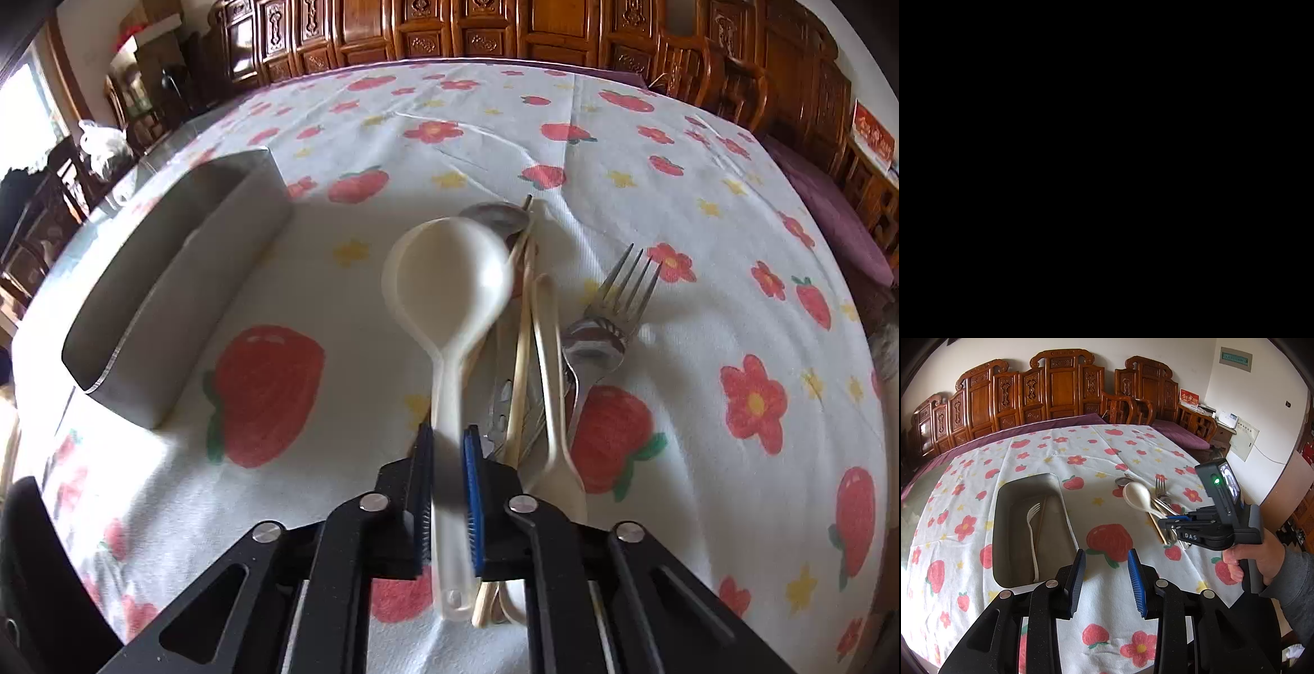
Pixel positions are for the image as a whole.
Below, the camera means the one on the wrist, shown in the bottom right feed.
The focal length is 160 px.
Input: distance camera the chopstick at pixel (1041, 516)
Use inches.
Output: 11.3 in
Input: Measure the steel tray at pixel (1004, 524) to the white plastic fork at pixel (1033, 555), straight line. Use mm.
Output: 97 mm
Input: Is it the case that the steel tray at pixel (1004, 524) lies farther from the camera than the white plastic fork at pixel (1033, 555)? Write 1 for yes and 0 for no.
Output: 1
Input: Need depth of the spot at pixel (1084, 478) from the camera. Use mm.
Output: 376 mm
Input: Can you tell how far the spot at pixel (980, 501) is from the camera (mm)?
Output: 297 mm
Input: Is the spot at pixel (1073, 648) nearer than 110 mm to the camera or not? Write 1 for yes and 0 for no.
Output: 0
